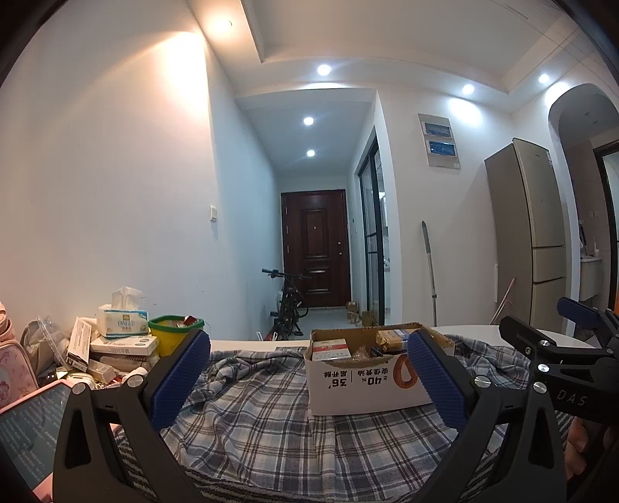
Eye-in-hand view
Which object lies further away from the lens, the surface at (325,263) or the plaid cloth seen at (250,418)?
The surface at (325,263)
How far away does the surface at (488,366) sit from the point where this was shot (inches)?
~12.0 in
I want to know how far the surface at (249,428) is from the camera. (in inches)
~9.9 in
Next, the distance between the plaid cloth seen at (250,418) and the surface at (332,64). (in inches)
~83.1 in
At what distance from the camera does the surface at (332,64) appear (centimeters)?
~138.9 cm
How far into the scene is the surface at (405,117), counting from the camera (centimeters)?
~159.2 cm
